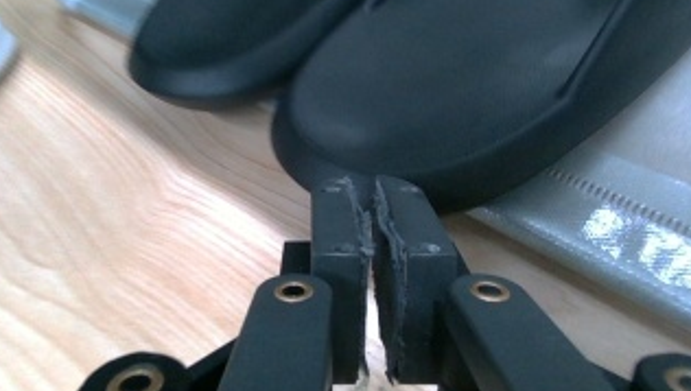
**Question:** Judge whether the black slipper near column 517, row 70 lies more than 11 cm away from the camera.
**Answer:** yes

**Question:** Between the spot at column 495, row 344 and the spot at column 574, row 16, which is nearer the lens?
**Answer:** the spot at column 495, row 344

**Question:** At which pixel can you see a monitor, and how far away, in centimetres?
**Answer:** not visible

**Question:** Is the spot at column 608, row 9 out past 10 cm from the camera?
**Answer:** yes

